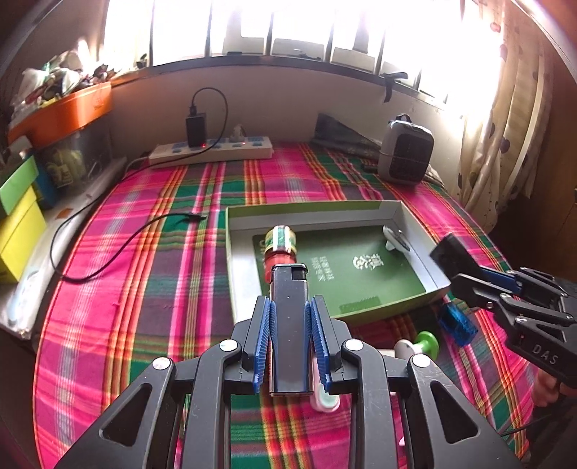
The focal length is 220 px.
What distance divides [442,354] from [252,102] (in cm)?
56.2

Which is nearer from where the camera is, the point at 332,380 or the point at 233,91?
the point at 332,380

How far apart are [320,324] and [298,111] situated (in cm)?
50.9

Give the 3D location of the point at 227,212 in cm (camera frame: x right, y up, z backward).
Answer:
(-6.5, 3.5, -23.1)

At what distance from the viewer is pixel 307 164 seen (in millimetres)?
424

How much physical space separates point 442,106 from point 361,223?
0.57 metres

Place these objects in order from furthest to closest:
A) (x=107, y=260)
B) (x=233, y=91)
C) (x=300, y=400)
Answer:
(x=233, y=91), (x=107, y=260), (x=300, y=400)

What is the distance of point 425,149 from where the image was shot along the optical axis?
35.5 cm

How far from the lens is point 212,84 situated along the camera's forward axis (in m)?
0.38

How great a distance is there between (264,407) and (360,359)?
11.2 cm

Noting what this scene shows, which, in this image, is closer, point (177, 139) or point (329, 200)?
point (329, 200)

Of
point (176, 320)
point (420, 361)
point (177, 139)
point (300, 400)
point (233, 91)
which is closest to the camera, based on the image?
point (420, 361)

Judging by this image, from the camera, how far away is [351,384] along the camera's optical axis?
0.213ft

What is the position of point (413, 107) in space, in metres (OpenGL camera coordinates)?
(0.357, 0.390, -0.467)

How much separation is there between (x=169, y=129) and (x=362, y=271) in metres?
0.51

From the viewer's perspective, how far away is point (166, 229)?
0.25 metres

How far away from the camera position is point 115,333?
151 mm

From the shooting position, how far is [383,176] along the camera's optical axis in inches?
16.14

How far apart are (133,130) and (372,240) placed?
1.871ft

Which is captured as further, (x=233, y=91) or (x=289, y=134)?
(x=289, y=134)

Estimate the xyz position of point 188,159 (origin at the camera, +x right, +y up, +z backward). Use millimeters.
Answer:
(-195, 169, -382)

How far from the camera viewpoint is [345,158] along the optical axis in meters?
0.48

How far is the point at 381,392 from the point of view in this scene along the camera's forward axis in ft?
0.17
